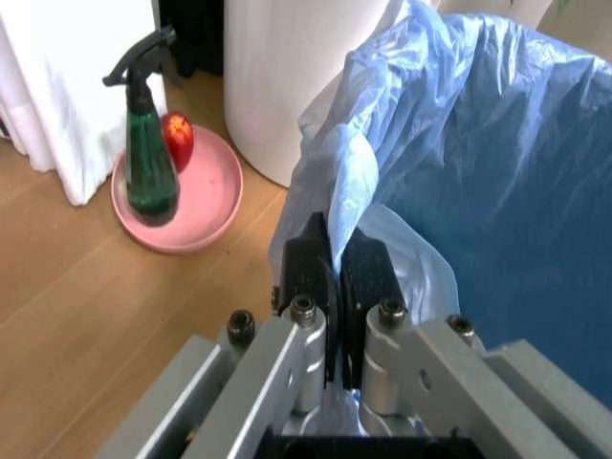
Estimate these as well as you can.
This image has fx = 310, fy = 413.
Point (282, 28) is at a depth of 43 cm.
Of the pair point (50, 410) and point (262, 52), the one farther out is point (262, 52).
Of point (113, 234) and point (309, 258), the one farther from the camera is point (113, 234).
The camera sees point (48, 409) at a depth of 37 cm.
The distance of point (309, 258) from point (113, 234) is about 49 cm.
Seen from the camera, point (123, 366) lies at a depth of 41 cm.
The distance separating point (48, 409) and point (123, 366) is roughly 8 cm.
